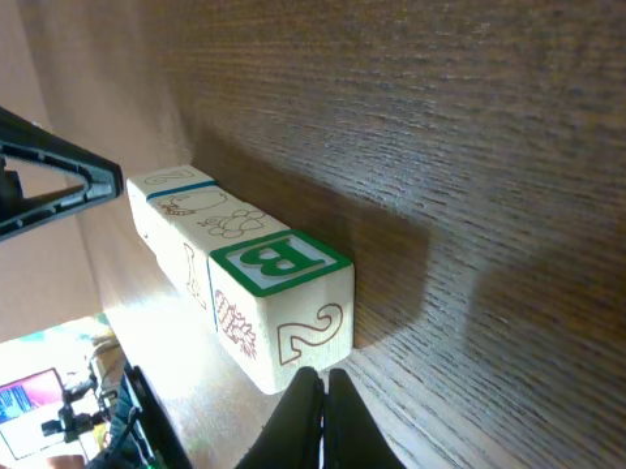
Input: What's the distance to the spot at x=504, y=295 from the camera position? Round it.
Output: 0.08 m.
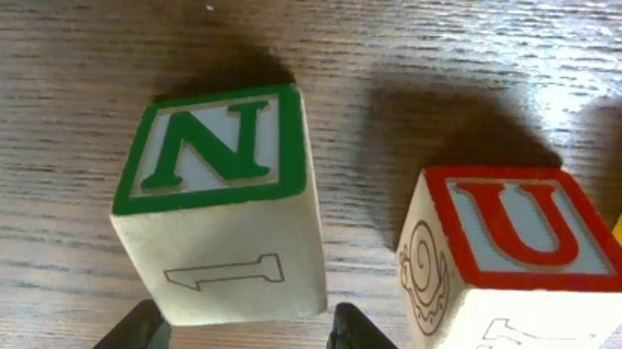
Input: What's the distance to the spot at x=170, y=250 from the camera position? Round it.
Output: 0.07 m.
